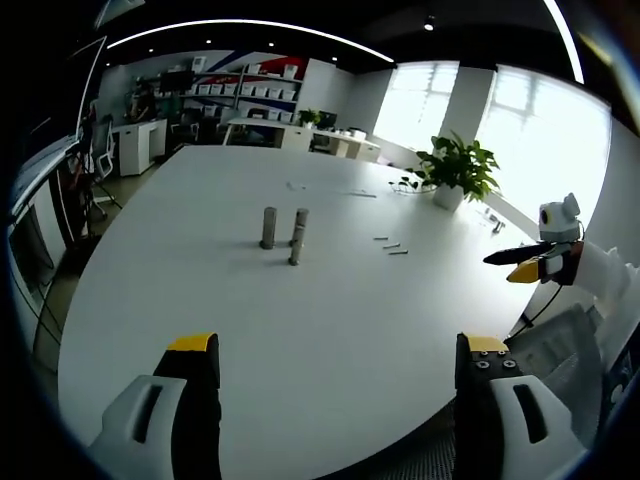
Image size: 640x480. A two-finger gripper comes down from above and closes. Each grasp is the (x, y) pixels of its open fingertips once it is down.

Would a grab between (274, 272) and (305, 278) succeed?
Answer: No

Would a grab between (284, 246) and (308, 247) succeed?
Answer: Yes

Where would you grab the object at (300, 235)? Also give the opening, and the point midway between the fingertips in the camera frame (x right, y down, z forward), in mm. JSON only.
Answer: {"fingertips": [[284, 247], [307, 251]], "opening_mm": 35, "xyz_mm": [-57, 7, 316]}

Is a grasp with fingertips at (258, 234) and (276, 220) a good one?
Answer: Yes

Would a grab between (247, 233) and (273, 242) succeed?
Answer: No

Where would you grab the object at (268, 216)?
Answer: [[256, 226], [281, 228]]

